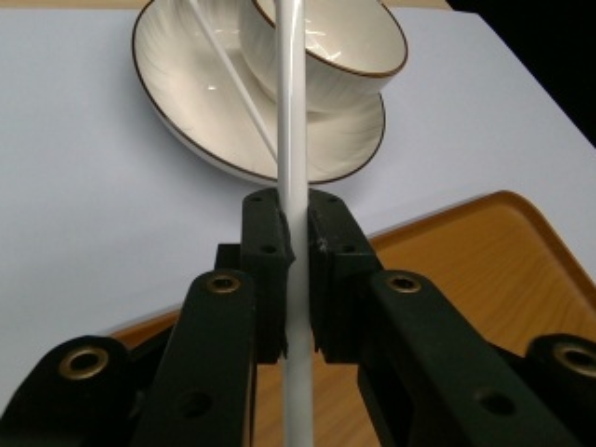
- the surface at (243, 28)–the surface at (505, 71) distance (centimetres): 38
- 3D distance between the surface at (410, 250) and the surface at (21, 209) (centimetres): 24
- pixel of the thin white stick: (293, 140)
